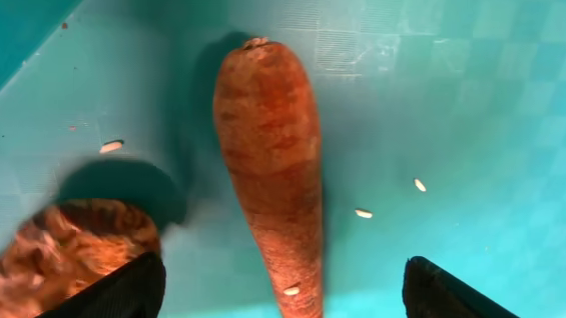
- Give the depth of the orange-brown carrot-like stick located at (275, 194) relative to the camera.
- 0.087 metres
- How far does the teal tray located at (465, 94) lie from the point of view of this shot?
- 0.110 metres
- Q: distance between the orange-brown carrot-like stick located at (275, 194) and the brown crumbly chunk located at (59, 249)?
- 0.062 metres
- Tell me the distance from the viewpoint to the point at (389, 176).
- 0.118 metres
- How far into the scene is the brown crumbly chunk located at (59, 249), counting from the camera?
- 0.090 metres
- What's the 3D distance the teal tray located at (465, 94) to the point at (53, 277)?
- 0.140 metres
- how far away is the point at (98, 125) from the camera in this shot
- 0.094 metres
